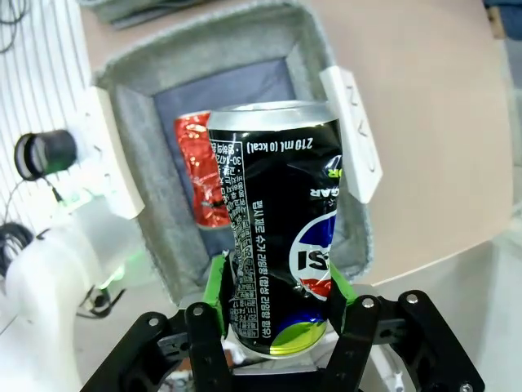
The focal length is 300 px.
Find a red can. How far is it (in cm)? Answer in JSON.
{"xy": [200, 171], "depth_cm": 30.1}
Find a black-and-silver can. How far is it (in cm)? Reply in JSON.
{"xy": [277, 246], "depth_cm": 10.8}
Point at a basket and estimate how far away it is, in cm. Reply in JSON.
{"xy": [156, 156], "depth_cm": 33.0}
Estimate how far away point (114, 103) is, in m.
0.29
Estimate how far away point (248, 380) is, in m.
0.08
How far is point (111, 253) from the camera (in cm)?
43.4
